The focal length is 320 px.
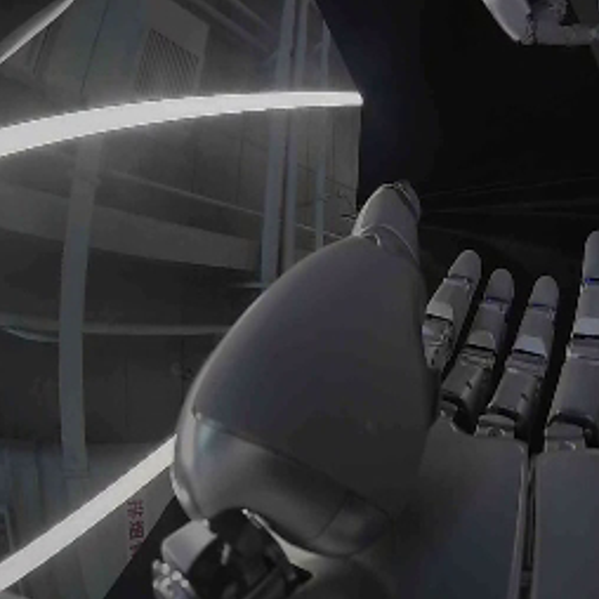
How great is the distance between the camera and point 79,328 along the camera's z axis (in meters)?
1.711

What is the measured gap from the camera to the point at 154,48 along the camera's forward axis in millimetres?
2040

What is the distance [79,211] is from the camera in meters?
1.677

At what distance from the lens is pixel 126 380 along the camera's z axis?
2.467 metres

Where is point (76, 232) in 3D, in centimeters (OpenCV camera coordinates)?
(-133.2, -25.1, 168.2)

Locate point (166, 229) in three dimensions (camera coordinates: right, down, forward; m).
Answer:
(-0.848, -0.321, 1.949)

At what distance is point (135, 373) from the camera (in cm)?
250.7

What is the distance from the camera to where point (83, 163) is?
1665mm

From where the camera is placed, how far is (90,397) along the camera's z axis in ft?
7.603

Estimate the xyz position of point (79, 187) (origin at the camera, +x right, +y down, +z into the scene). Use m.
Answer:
(-1.341, -0.460, 1.666)

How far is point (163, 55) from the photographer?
209.1 centimetres

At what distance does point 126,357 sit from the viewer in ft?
8.088

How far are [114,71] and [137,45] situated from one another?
0.257 m
